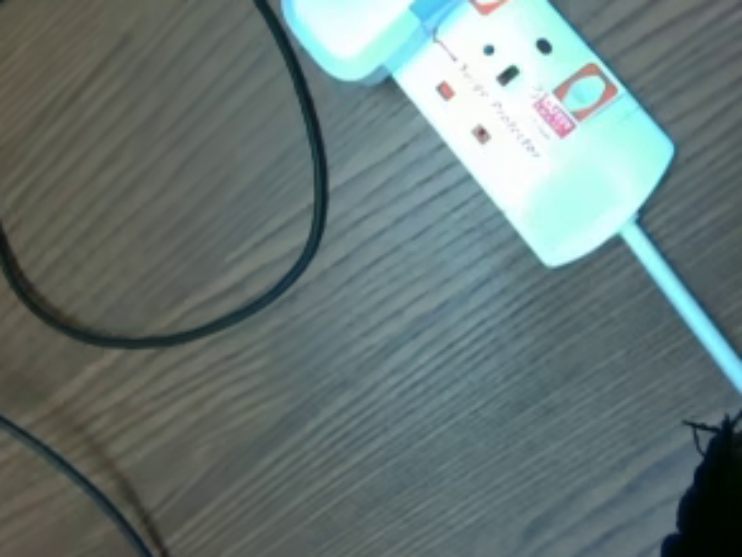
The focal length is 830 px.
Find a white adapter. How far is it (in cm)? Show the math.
Pixel: (462, 31)
Edge pixels: (477, 177), (604, 64)
Size in pixels = √((604 - 477)² + (177 - 64)²) = 170 px
Real size ≈ 6.4 cm
Distance from the camera = focal length · real size / size in pixels = 830 · 6.4 / 170 = 31.2 cm
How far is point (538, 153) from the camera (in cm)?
31.3
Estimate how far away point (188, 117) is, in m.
0.391
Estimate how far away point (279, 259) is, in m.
0.376
